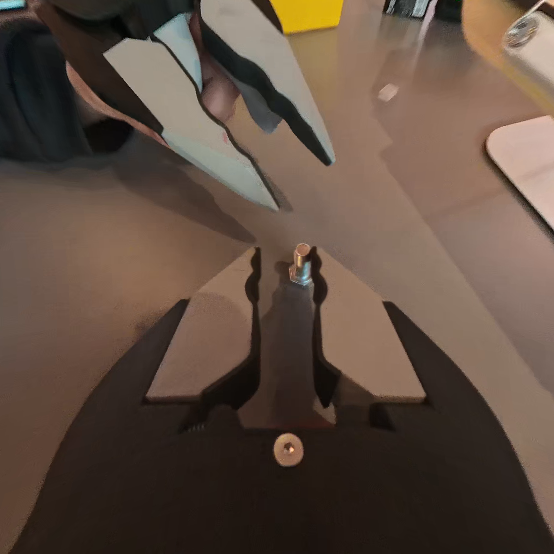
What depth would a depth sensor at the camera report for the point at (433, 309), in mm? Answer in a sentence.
The depth is 162 mm.
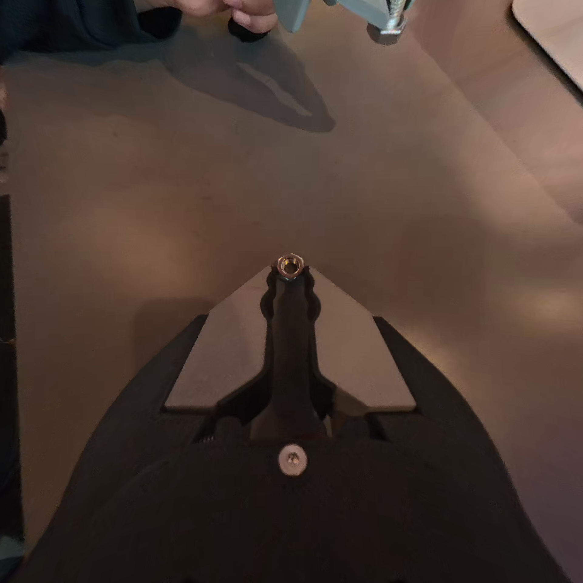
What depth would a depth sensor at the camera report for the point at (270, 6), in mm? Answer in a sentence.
The depth is 168 mm.
